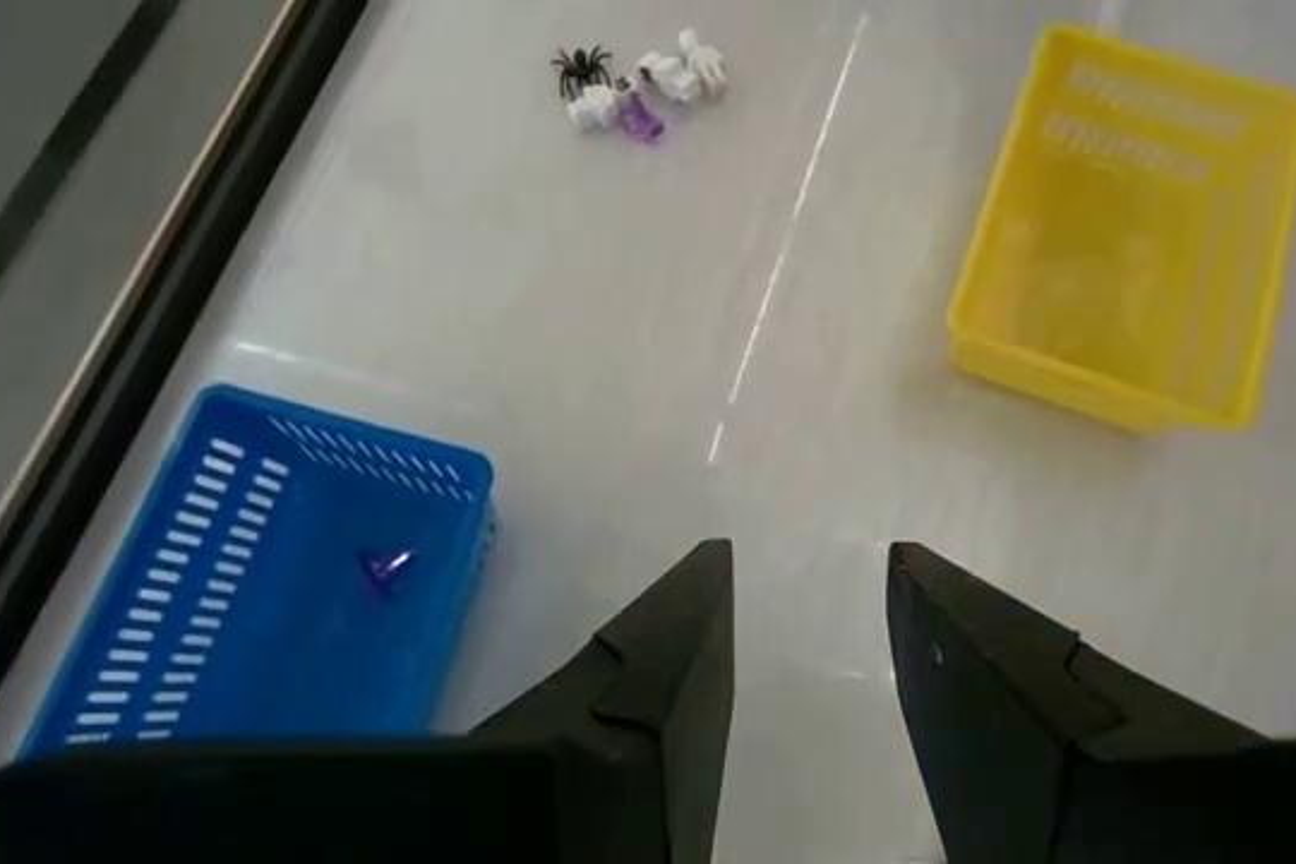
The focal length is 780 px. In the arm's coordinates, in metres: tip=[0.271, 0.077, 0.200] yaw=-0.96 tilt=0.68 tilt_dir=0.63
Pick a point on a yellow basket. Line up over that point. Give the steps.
Yellow basket: at (1117, 291)
Going straight down, the gripper lands at: (779, 658)
Gap right in the image ~ 0.152 m
Gap up in the image ~ 0.156 m
Image right, in the arm's axes = (cos(yaw), sin(yaw)) = (cos(-0.96), sin(-0.96)) = (0.574, -0.819)
Image up, in the arm's axes = (-sin(yaw), cos(yaw)) = (0.819, 0.574)
Move = gap right * image right + gap up * image up = 0.152 * (0.574, -0.819) + 0.156 * (0.819, 0.574) = (0.215, -0.035) m
New position = tip + move = (0.271, 0.077) + (0.215, -0.035) = (0.486, 0.042) m
Length of the move = sqrt(0.215**2 + (-0.035)**2) = 0.218 m
Lined up before moving (within 0.02 m)? 0.218 >= 0.02, so no
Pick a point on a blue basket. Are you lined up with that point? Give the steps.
Blue basket: at (260, 634)
Going straight down, the gripper lands at: (779, 658)
Gap right in the image ~ -0.205 m
Gap up in the image ~ 0.007 m
Image right, in the arm's axes = (cos(yaw), sin(yaw)) = (cos(-0.96), sin(-0.96)) = (0.574, -0.819)
Image up, in the arm's axes = (-sin(yaw), cos(yaw)) = (0.819, 0.574)
Move = gap right * image right + gap up * image up = -0.205 * (0.574, -0.819) + 0.007 * (0.819, 0.574) = (-0.112, 0.172) m
New position = tip + move = (0.271, 0.077) + (-0.112, 0.172) = (0.159, 0.249) m
Length of the move = sqrt((-0.112)**2 + 0.172**2) = 0.205 m
Lined up (within 0.02 m)? 0.205 >= 0.02, so no
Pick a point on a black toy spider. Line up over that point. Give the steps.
Black toy spider: at (584, 63)
Going straight down, the gripper lands at: (779, 658)
Gap right in the image ~ -0.092 m
Gap up in the image ~ 0.278 m
Image right, in the arm's axes = (cos(yaw), sin(yaw)) = (cos(-0.96), sin(-0.96)) = (0.574, -0.819)
Image up, in the arm's axes = (-sin(yaw), cos(yaw)) = (0.819, 0.574)
Move = gap right * image right + gap up * image up = -0.092 * (0.574, -0.819) + 0.278 * (0.819, 0.574) = (0.175, 0.235) m
New position = tip + move = (0.271, 0.077) + (0.175, 0.235) = (0.446, 0.312) m
Length of the move = sqrt(0.175**2 + 0.235**2) = 0.293 m
Lined up before moving (within 0.02 m)? 0.293 >= 0.02, so no
